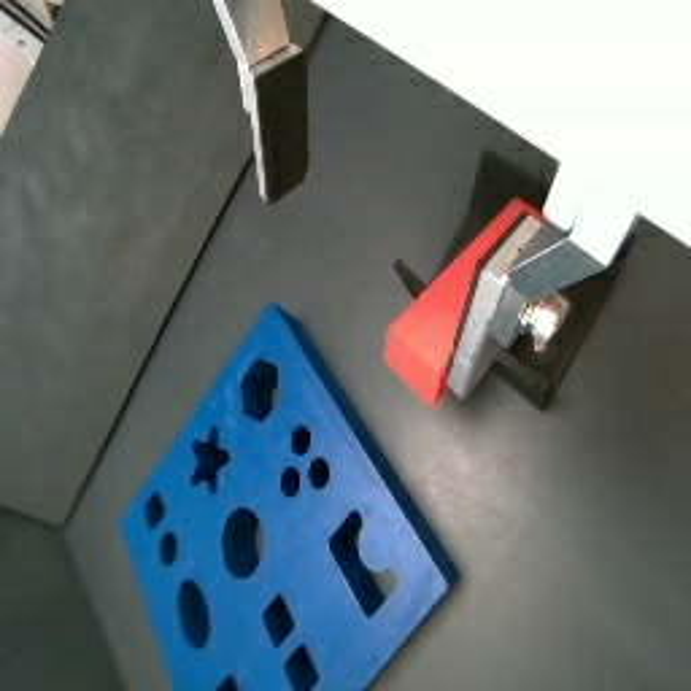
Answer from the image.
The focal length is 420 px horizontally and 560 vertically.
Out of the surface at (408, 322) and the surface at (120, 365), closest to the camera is the surface at (408, 322).
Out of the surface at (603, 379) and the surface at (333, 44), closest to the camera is the surface at (603, 379).
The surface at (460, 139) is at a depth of 15 inches.
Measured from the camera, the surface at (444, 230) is 15 inches away.
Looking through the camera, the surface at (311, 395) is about 14 inches away.
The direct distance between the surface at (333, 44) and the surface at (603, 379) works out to 15 inches.
